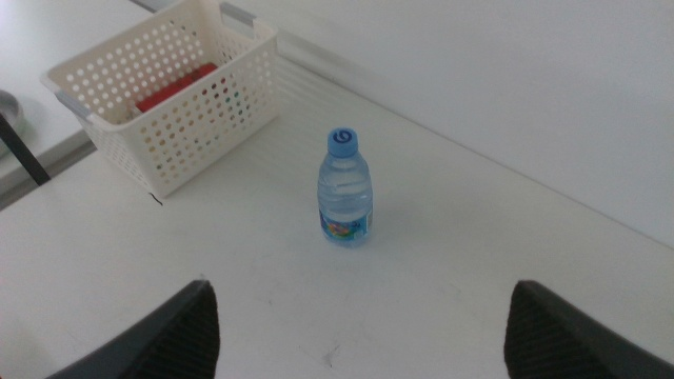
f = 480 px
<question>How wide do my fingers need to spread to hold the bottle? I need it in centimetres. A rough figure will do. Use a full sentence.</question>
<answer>To grasp the bottle, the gripper must open about 6 cm.</answer>
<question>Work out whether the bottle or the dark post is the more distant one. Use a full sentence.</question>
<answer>Ranking the bottle and the dark post by depth, the farther comes out as the dark post.</answer>
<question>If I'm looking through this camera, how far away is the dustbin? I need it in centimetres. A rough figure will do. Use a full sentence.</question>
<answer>The z-distance from the camera to the dustbin is 62 cm.</answer>
